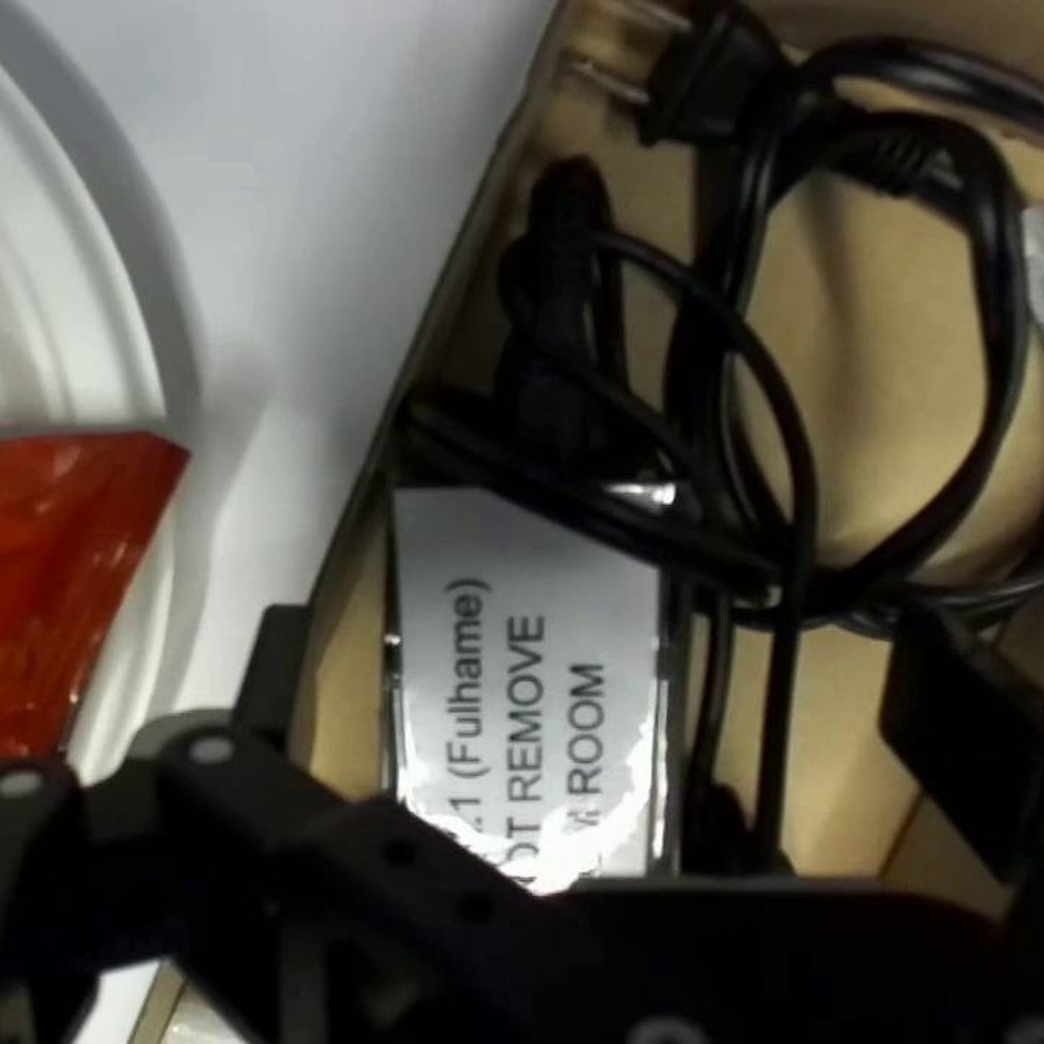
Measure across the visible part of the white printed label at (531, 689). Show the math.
Real size ≈ 4.1 cm
Edge pixels: (393, 689), (657, 689)
Size in the image = 657 - 393 = 264 px
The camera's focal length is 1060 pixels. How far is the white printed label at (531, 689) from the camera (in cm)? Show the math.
Distance = focal length × real size / size in the image = 1060 × 4.1 / 264 = 16.5 cm
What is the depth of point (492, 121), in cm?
19.5
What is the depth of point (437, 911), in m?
0.084
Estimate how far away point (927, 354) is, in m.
0.200
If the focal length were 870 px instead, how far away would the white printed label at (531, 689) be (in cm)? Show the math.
Distance = focal length × real size / size in the image = 870 × 4.1 / 264 = 13.5 cm
